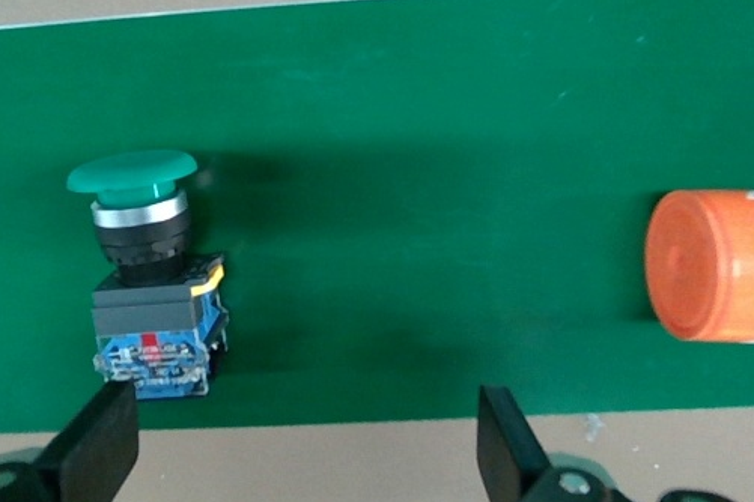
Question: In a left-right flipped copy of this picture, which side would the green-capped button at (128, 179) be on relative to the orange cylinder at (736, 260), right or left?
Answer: right

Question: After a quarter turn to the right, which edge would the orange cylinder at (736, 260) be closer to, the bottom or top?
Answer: bottom

